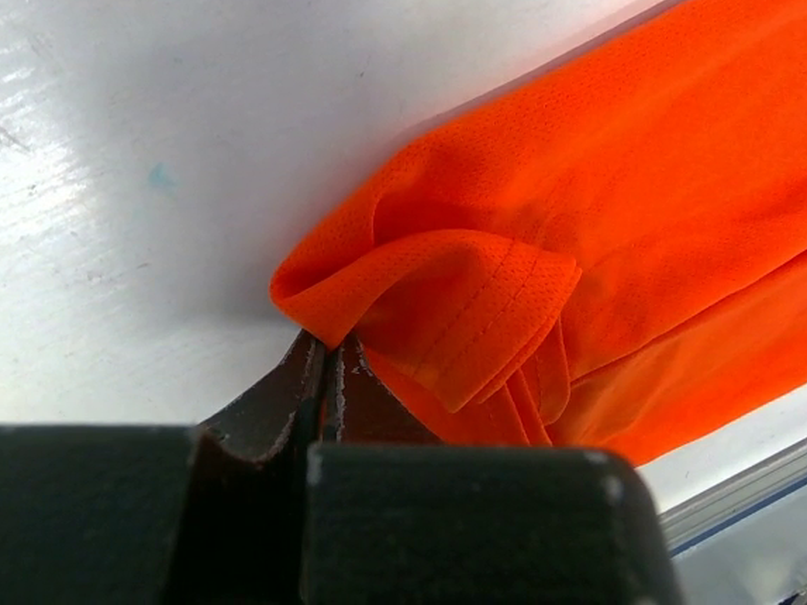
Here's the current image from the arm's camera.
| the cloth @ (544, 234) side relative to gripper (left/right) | right |
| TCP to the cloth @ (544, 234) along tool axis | 24 millimeters |
